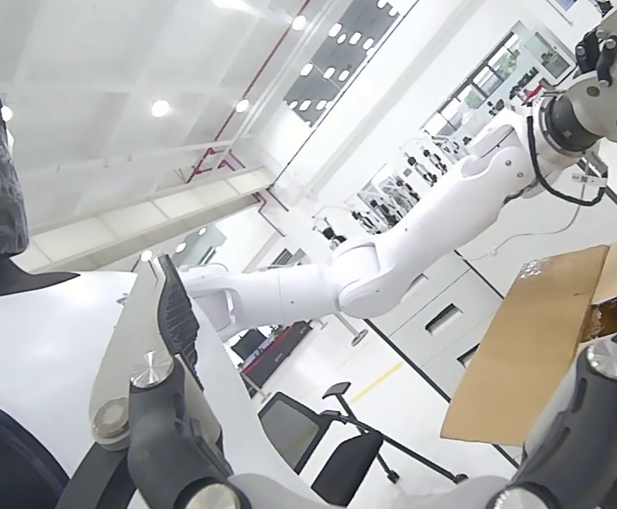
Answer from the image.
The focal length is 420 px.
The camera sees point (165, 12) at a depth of 403 centimetres.
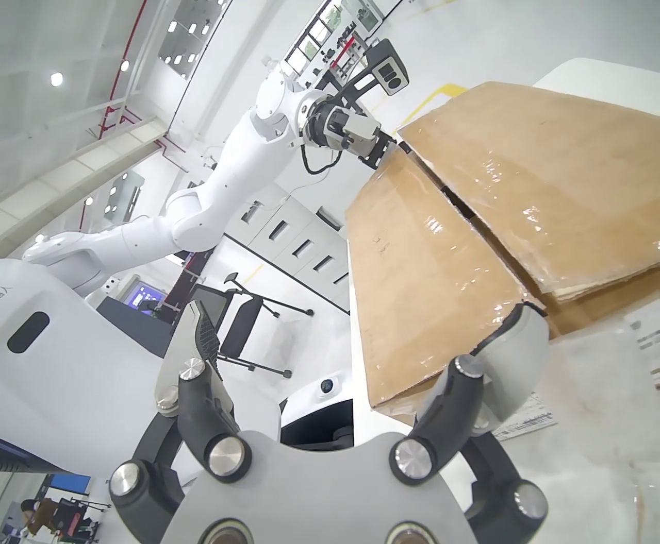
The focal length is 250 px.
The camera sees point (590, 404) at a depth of 20 centimetres.
